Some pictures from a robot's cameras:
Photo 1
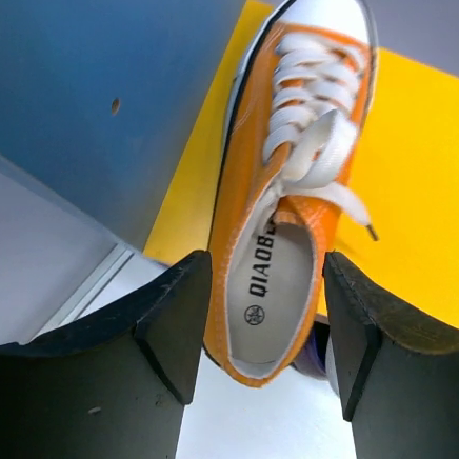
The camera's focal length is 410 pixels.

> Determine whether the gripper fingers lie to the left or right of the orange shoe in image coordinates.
left
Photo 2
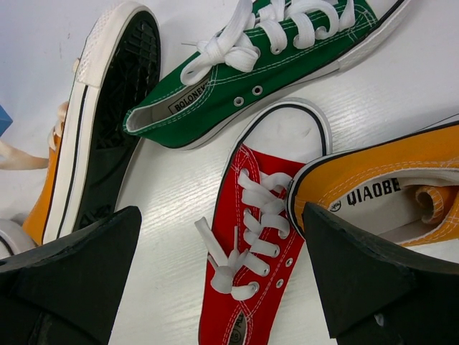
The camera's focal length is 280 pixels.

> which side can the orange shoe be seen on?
left
